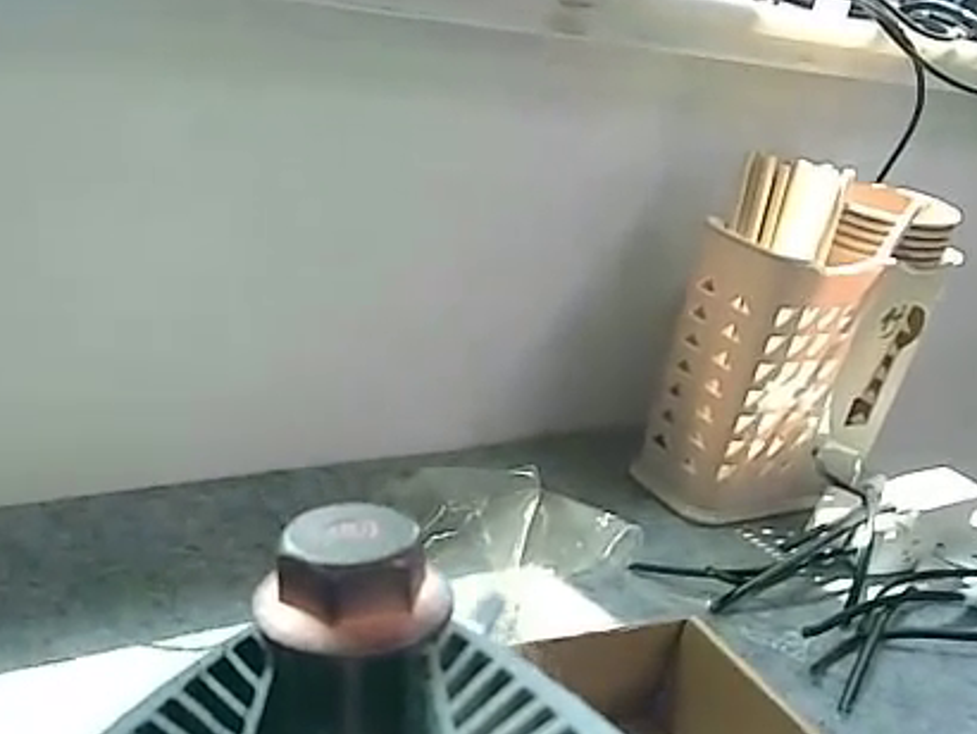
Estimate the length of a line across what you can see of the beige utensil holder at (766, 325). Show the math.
Physical size ≈ 15.6 cm
Edges: (714, 524), (786, 259)
Apparent size = √((786 − 714)² + (524 − 259)²) = 275 px
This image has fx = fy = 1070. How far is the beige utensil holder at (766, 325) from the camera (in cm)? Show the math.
Distance from the camera = focal length × physical size ÷ apparent size = 1070 × 15.6 ÷ 275 = 60.7 cm
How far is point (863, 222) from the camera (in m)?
0.589
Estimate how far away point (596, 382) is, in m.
0.686
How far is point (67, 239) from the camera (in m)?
0.467
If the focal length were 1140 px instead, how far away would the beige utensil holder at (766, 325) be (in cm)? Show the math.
Distance from the camera = focal length × physical size ÷ apparent size = 1140 × 15.6 ÷ 275 = 64.7 cm
